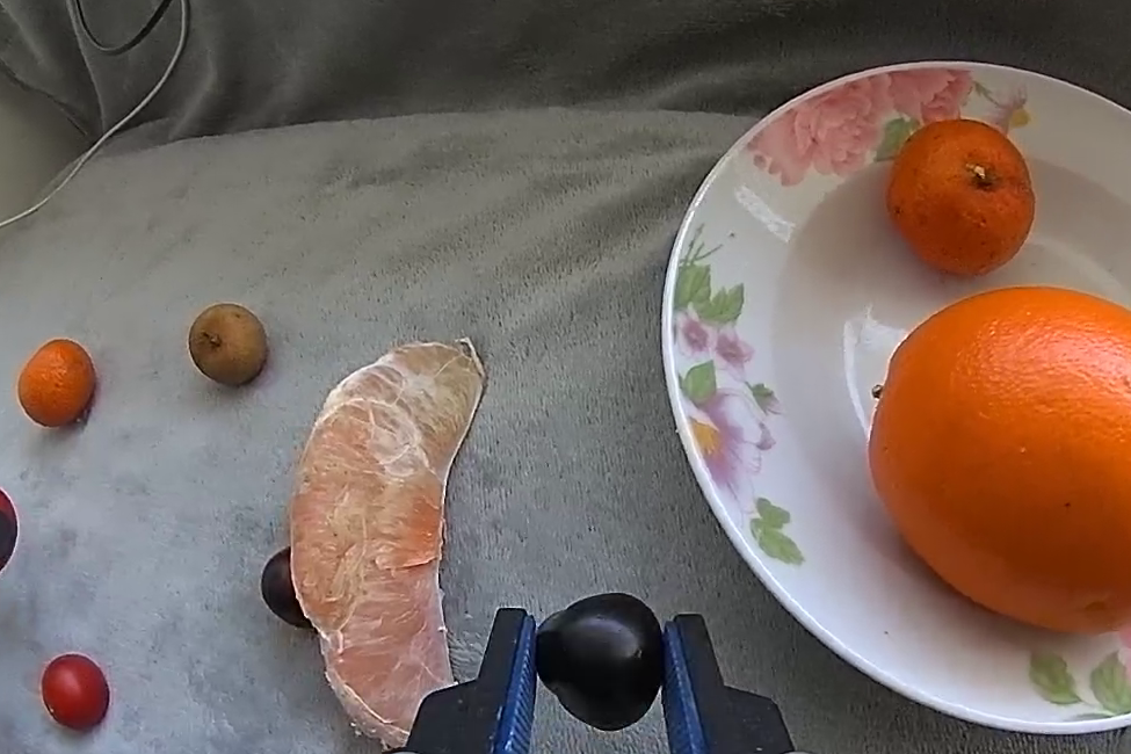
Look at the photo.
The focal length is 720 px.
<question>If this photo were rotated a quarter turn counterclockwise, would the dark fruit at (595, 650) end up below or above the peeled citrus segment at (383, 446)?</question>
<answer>Above.</answer>
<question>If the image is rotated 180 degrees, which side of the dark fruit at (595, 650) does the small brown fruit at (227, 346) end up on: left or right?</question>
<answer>Right.</answer>
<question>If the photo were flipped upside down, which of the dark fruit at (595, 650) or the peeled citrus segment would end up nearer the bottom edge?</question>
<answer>The peeled citrus segment.</answer>
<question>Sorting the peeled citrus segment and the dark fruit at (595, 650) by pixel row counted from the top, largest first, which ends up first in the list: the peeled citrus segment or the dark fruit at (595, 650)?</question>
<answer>The dark fruit.</answer>
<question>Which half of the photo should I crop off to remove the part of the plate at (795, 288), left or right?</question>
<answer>Right.</answer>
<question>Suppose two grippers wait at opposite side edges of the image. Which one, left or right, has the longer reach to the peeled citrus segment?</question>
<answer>Right.</answer>
